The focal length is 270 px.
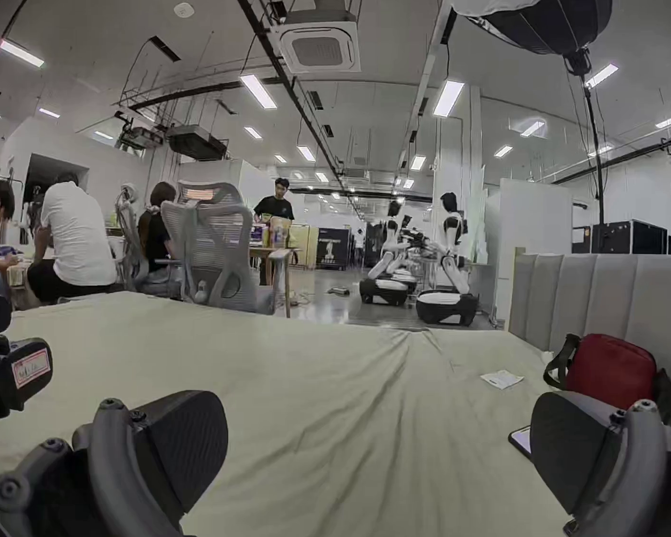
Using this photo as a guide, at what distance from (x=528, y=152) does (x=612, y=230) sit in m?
4.363

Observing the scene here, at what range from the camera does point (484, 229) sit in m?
3.451

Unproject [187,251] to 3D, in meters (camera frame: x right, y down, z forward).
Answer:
(-0.739, -0.080, 1.239)

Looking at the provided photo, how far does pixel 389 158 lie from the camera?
7551mm

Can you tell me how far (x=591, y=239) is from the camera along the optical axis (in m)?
2.935

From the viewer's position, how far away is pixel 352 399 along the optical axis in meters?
0.525

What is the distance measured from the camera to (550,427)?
0.064 meters

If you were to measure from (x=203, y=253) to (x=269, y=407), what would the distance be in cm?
97.0

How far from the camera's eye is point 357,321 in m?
2.985

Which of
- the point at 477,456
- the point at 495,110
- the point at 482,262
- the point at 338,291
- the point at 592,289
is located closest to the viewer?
the point at 477,456

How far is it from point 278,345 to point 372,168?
25.559ft

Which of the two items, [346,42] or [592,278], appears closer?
[592,278]

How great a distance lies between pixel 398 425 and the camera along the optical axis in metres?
0.432

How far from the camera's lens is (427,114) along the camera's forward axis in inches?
226.22

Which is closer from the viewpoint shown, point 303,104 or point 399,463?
point 399,463

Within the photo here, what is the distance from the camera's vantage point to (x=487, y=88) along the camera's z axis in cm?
468.7

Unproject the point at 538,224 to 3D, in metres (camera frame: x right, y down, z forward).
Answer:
(2.344, -0.507, 2.532)

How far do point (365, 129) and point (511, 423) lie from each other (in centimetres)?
786.8

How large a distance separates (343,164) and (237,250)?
24.658 ft

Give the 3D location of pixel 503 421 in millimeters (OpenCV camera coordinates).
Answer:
(311, 303, 402)

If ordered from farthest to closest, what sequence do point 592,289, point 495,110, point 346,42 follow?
point 495,110 → point 346,42 → point 592,289

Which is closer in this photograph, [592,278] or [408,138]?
[592,278]

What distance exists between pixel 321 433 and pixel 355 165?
8.280 meters
